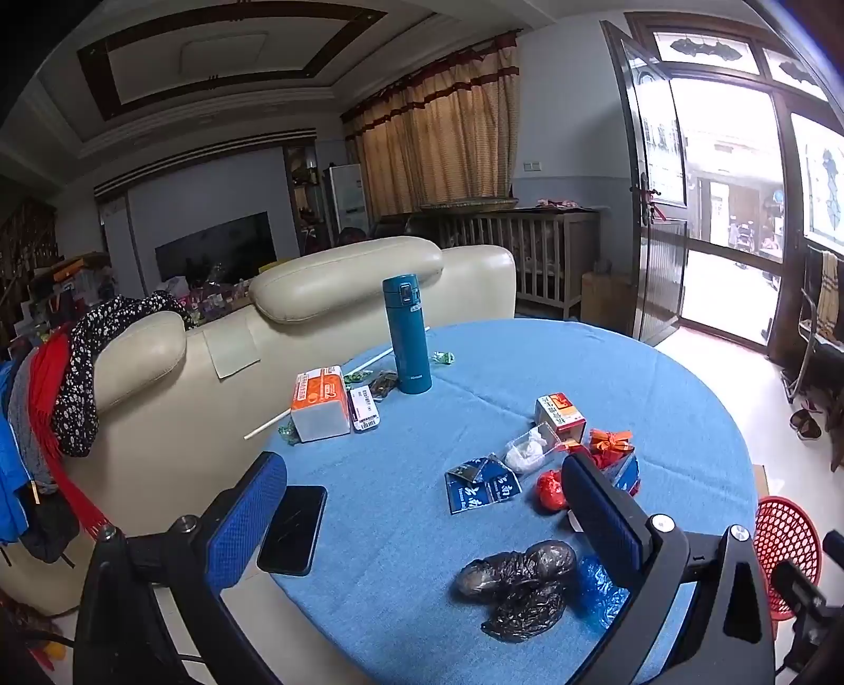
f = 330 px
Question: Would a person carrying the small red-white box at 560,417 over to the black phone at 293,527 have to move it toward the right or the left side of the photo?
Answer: Left.

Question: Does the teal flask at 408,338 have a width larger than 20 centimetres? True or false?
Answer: False.

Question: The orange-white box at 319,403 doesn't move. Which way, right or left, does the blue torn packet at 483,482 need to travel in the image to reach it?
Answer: Left.

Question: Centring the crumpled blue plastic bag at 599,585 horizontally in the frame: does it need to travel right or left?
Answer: Left.

